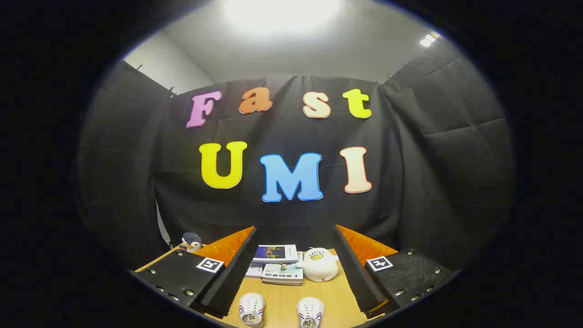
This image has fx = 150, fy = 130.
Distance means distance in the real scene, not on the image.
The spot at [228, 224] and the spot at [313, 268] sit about 63.2 cm from each other.
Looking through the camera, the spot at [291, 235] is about 84.0 cm away.
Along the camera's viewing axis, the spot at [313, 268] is 46.3 cm out.
